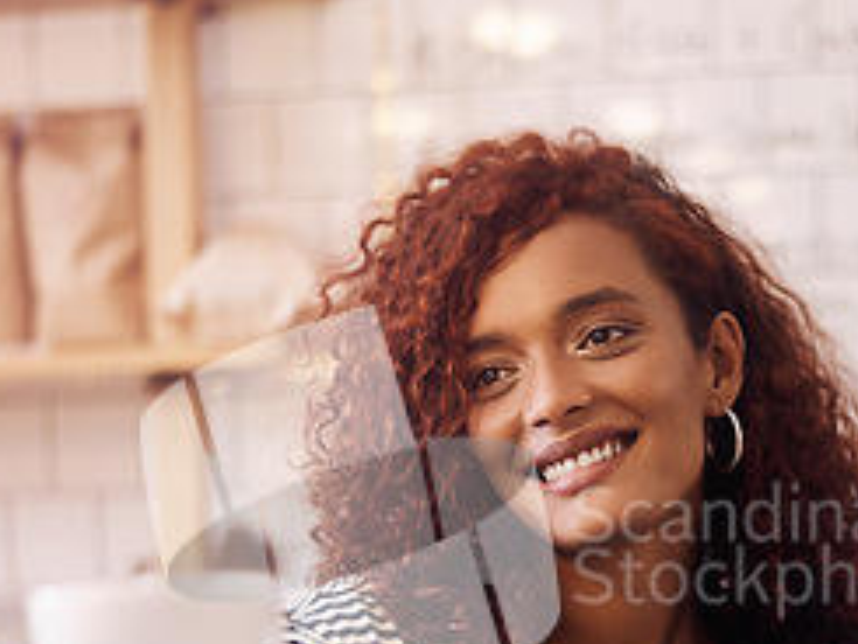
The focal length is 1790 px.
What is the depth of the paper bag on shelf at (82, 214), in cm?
226.0
